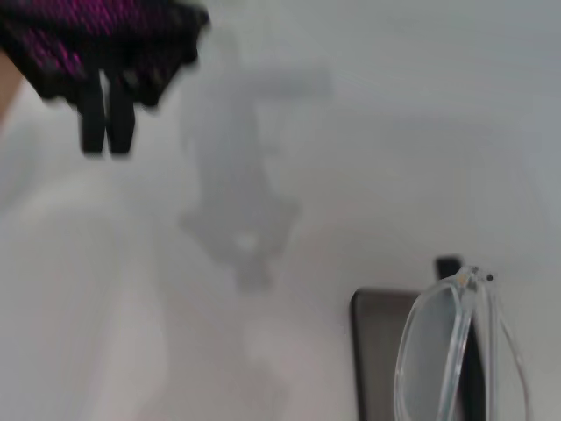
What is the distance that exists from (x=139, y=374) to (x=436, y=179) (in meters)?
0.282

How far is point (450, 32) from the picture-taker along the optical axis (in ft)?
1.874

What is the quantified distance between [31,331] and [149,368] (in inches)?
3.07

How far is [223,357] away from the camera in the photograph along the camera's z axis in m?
0.347

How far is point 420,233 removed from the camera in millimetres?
422

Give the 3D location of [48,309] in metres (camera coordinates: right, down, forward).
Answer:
(-0.154, 0.063, 0.347)

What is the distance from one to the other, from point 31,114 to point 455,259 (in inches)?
13.88

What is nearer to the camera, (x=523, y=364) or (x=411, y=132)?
(x=523, y=364)

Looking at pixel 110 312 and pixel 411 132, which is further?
pixel 411 132

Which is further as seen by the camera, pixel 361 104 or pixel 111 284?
pixel 361 104

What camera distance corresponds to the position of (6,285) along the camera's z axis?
35.1cm

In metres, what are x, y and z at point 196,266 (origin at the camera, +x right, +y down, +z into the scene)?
(-0.064, 0.039, 0.378)

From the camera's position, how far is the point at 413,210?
43.3cm

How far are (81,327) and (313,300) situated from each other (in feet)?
0.507

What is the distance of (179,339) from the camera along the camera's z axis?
13.74 inches

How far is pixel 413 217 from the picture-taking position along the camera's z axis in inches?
16.90

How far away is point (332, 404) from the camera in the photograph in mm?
342

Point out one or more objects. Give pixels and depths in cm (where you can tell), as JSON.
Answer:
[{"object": "glasses", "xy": [447, 350]}, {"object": "case", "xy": [378, 350], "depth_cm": 35.8}]
